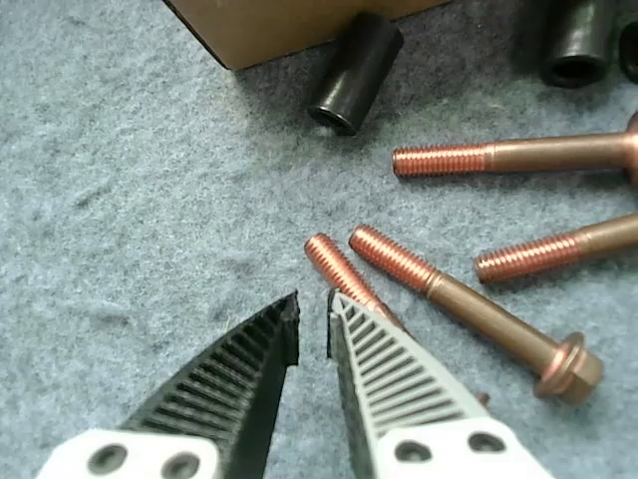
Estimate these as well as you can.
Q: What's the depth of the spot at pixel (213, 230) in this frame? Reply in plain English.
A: The camera is separated from the spot at pixel (213, 230) by 0.158 m.
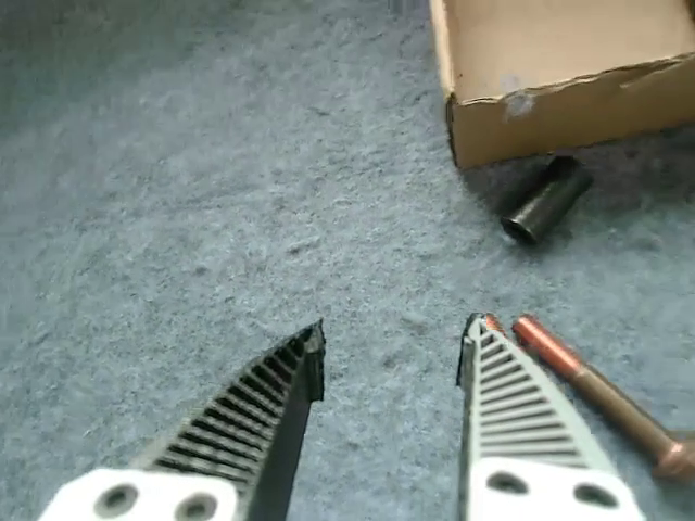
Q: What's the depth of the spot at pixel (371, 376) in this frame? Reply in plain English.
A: The camera is separated from the spot at pixel (371, 376) by 0.205 m.
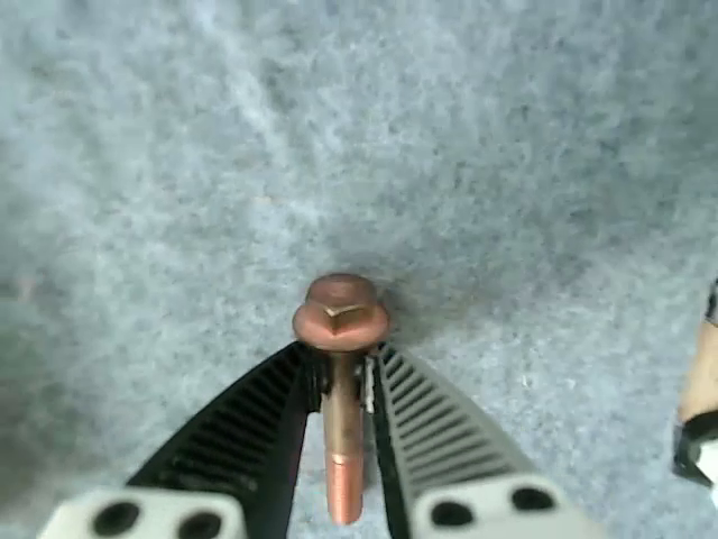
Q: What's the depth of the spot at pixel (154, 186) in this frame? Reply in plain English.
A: The camera is separated from the spot at pixel (154, 186) by 0.102 m.
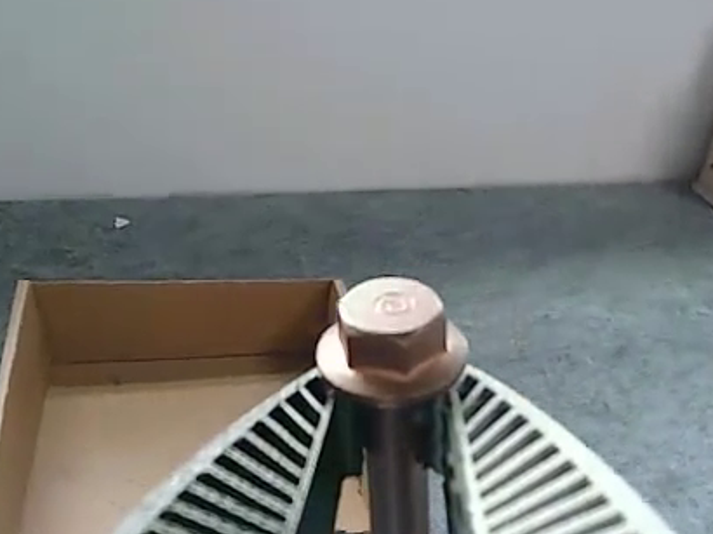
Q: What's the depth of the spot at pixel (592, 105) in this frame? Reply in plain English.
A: The camera is separated from the spot at pixel (592, 105) by 0.623 m.
